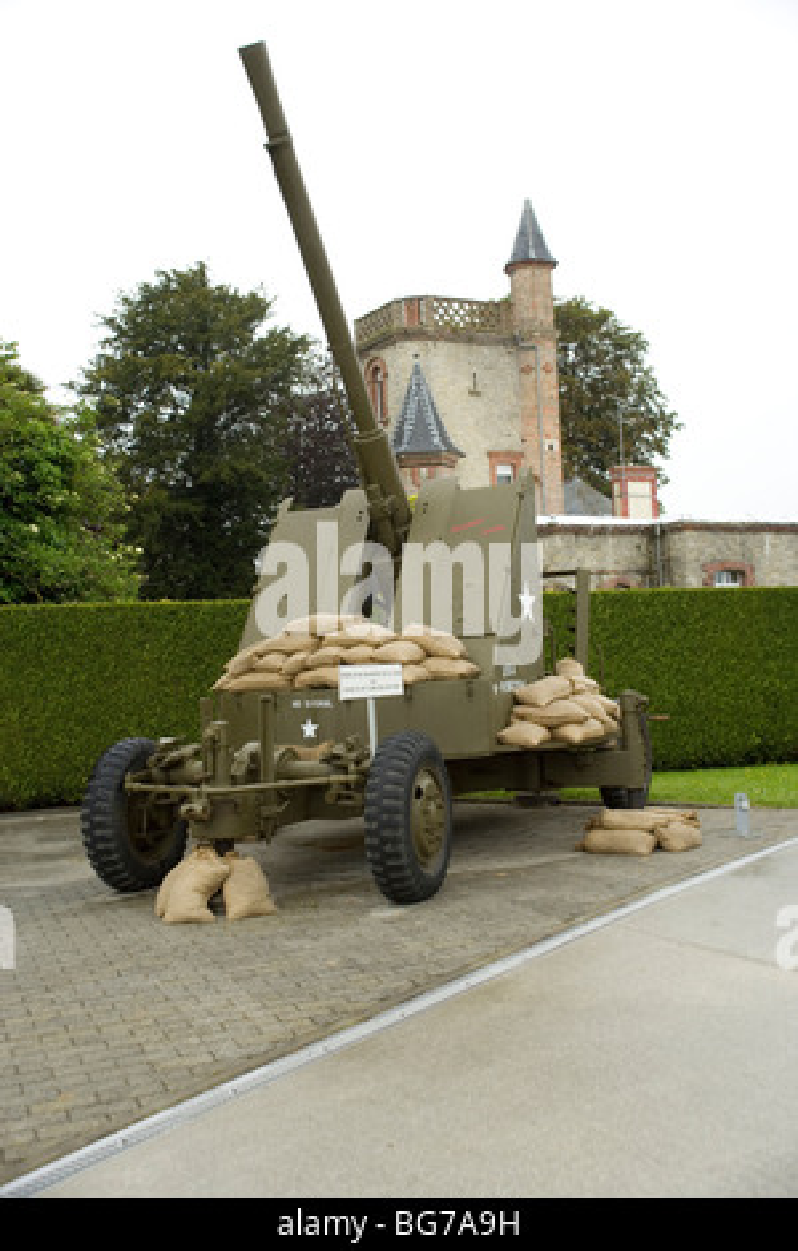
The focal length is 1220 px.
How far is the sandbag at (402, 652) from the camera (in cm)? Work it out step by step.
Edges: (374, 649), (424, 654)
Actual size ≈ 33.3 cm
Size in the image = √((424 − 374)² + (654 − 649)²) = 50 px
Distance from the camera = focal length × actual size ÷ size in the image = 1220 × 33.3 ÷ 50 = 812.5 cm
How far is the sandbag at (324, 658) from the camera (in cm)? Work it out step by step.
Edges: (305, 658), (344, 655)
Actual size ≈ 25.6 cm
Size in the image = √((344 − 305)² + (658 − 655)²) = 39 px
Distance from the camera = focal length × actual size ÷ size in the image = 1220 × 25.6 ÷ 39 = 800.8 cm
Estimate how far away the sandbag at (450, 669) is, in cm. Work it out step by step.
Edges: (424, 668), (478, 668)
Actual size ≈ 35.9 cm
Size in the image = 478 − 424 = 54 px
Distance from the camera = focal length × actual size ÷ size in the image = 1220 × 35.9 ÷ 54 = 811.1 cm
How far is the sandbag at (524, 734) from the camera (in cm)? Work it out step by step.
Edges: (498, 733), (550, 739)
Actual size ≈ 35.7 cm
Size in the image = √((550 − 498)² + (739 − 733)²) = 52 px
Distance from the camera = focal length × actual size ÷ size in the image = 1220 × 35.7 ÷ 52 = 837.6 cm
